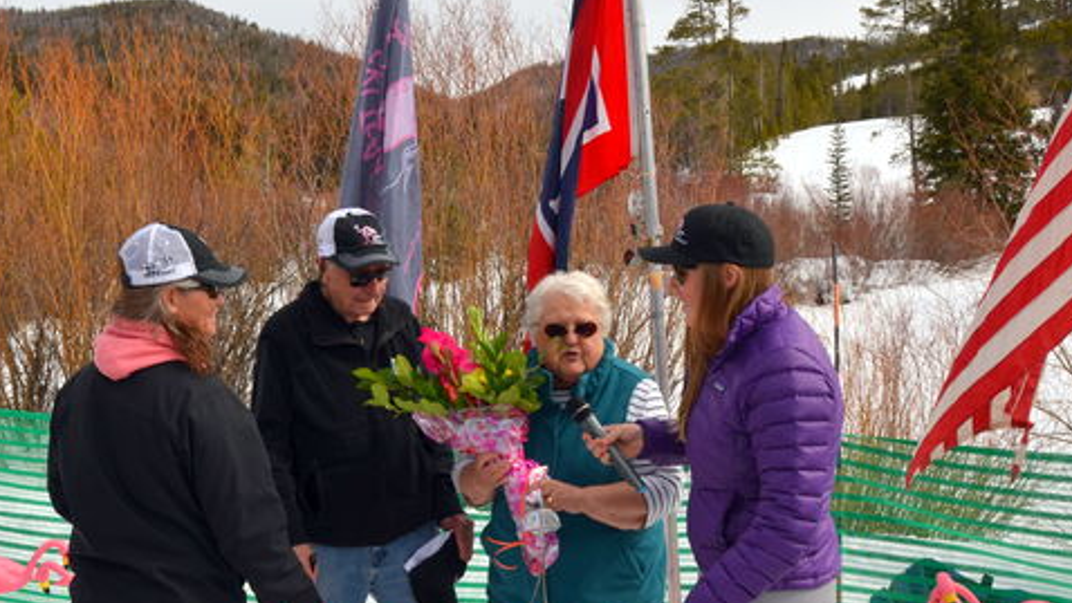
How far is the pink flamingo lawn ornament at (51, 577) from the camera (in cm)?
448.0
